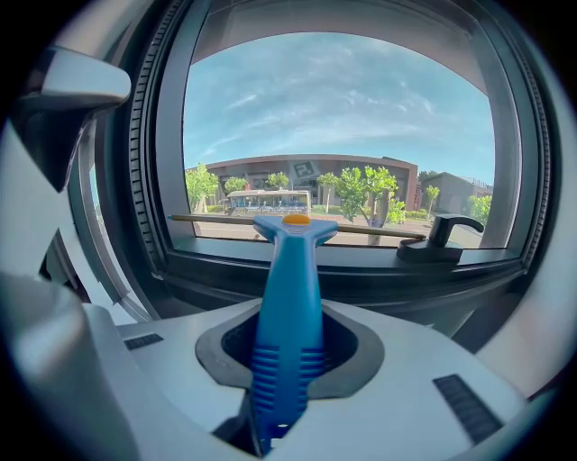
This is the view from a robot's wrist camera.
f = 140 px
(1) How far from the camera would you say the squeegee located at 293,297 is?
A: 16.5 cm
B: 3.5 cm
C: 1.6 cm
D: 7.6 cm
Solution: D
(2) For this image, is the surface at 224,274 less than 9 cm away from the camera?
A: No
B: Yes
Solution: A
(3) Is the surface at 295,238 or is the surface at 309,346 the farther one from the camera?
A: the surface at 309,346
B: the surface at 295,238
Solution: B
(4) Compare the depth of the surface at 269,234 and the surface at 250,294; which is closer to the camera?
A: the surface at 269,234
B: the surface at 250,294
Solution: A
